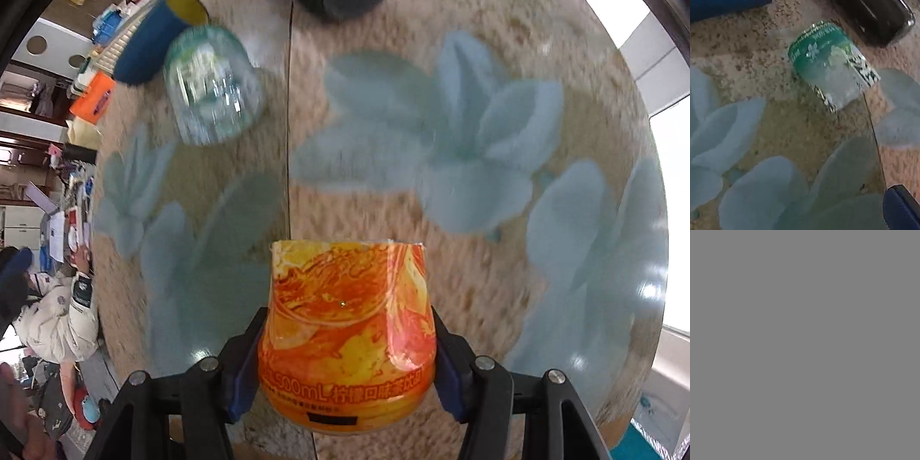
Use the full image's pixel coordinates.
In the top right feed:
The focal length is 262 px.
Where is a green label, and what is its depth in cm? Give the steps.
Pixel: (833, 66)
Endpoints: (803, 32), (856, 98)
Size in pixels = sqrt((856 - 803)^2 + (98 - 32)^2) = 85 px
Actual size ≈ 7.9 cm
Depth = focal length * actual size / size in pixels = 262 * 7.9 / 85 = 24.4 cm
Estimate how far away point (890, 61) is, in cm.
31.9
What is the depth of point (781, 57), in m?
0.290
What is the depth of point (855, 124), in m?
0.275
